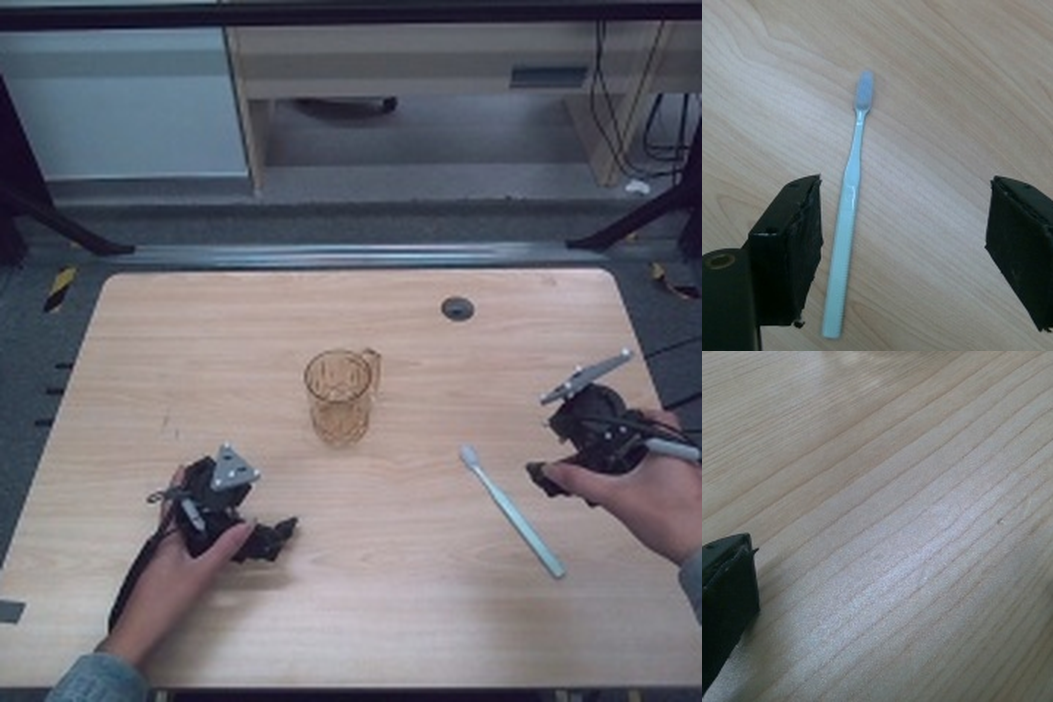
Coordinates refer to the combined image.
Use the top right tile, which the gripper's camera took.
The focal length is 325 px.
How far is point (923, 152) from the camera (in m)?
0.24
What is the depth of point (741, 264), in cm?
6.6
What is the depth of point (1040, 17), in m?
0.27
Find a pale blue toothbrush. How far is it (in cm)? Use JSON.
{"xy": [848, 201], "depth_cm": 22.9}
